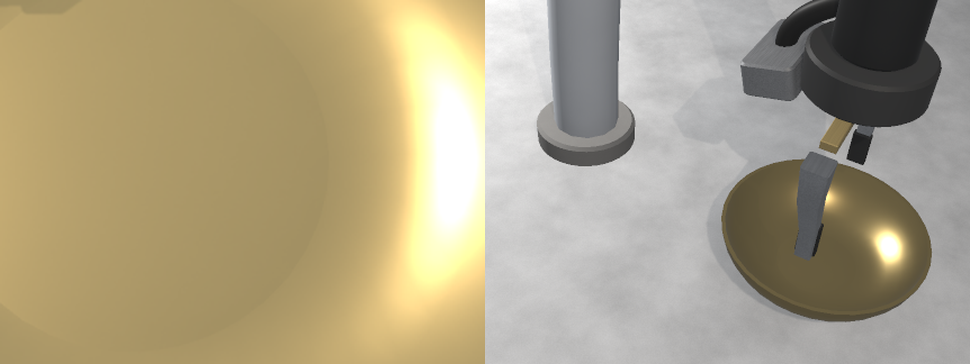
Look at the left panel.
Query: How far are the spot at (385,288) and the bowl located at (134,115) from each other? Round it. Don't use digits.
Result: five centimetres
Query: Has the bowl located at (134,115) got more than 10 centimetres of space between it and the camera? Return a boolean.
Result: true
Query: In this picture, how far from the camera is the spot at (93,118)? Round it. Don't use digits.
Result: seventeen centimetres
